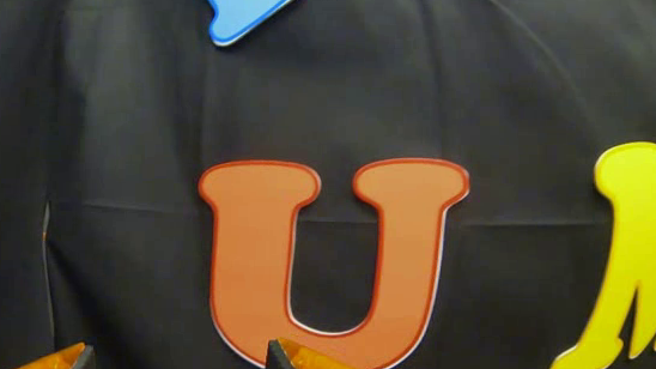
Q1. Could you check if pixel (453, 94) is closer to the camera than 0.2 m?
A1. no

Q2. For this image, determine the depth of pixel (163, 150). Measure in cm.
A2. 46 cm

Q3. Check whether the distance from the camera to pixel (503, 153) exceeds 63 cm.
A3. no

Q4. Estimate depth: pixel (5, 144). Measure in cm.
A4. 39 cm

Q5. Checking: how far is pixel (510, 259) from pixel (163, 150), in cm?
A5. 44 cm

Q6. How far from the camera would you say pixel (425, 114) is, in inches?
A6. 16 in

